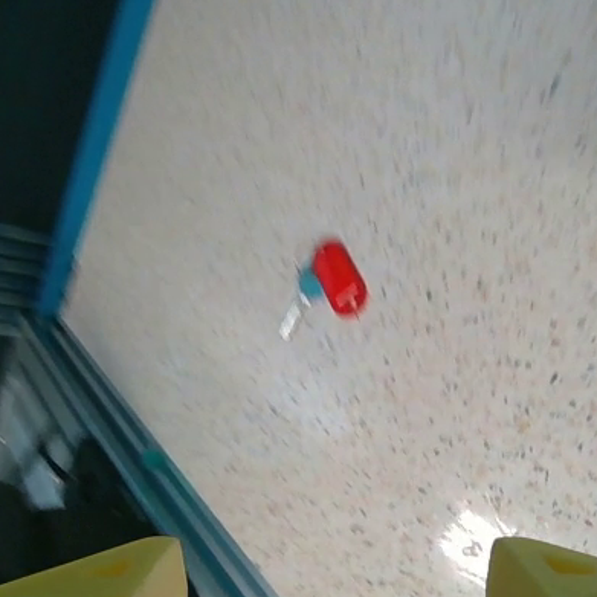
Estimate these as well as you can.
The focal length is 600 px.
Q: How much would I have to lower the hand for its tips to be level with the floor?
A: The tips are 16.9cm up.
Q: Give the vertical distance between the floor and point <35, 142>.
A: It's 3.2cm up.
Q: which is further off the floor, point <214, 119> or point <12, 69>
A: Point <12, 69> is higher.
